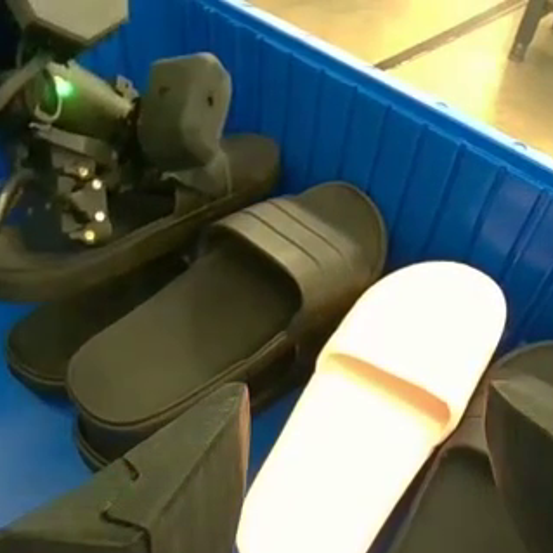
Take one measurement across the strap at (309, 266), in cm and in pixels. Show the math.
Actual size ≈ 9.5 cm
Edge pixels: (260, 204), (341, 306)
Apparent size = √((341 − 260)² + (306 − 204)²) = 130 px
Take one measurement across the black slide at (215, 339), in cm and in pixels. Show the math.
Actual size ≈ 27.7 cm
Edge pixels: (87, 460), (366, 198)
Apparent size = √((366 − 87)² + (460 − 198)²) = 383 px
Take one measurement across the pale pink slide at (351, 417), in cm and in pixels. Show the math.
Actual size ≈ 8.7 cm
Edge pixels: (304, 393), (427, 457)
Apparent size = √((427 − 304)² + (457 − 393)²) = 139 px
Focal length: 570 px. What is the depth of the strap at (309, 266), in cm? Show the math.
Distance = focal length × actual size ÷ apparent size = 570 × 9.5 ÷ 130 = 41.7 cm
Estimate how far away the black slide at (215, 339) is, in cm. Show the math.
Distance = focal length × actual size ÷ apparent size = 570 × 27.7 ÷ 383 = 41.2 cm
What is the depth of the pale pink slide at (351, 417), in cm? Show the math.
Distance = focal length × actual size ÷ apparent size = 570 × 8.7 ÷ 139 = 35.7 cm
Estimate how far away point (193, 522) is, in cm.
7.0
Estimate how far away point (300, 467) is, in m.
0.34
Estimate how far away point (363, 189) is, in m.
0.46
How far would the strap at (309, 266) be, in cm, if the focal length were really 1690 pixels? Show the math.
Distance = focal length × actual size ÷ apparent size = 1690 × 9.5 ÷ 130 = 123.5 cm
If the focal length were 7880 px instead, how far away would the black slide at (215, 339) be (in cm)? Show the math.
Distance = focal length × actual size ÷ apparent size = 7880 × 27.7 ÷ 383 = 569.9 cm
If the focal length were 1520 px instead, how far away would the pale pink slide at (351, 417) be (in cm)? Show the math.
Distance = focal length × actual size ÷ apparent size = 1520 × 8.7 ÷ 139 = 95.1 cm
